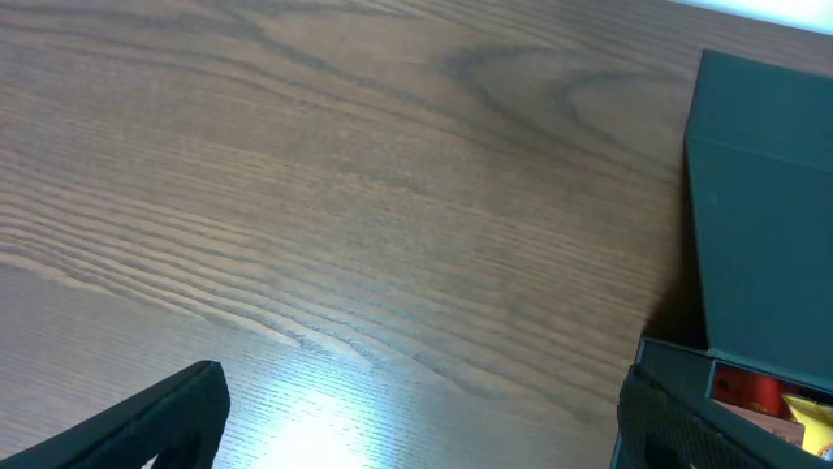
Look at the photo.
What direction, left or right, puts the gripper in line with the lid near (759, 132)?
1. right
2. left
1

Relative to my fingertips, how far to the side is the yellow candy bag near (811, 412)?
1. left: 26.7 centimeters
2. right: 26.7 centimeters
2

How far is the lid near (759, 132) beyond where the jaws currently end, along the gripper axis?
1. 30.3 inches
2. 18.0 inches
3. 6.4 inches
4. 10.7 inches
4

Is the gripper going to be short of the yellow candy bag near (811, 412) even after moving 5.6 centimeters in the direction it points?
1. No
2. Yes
2

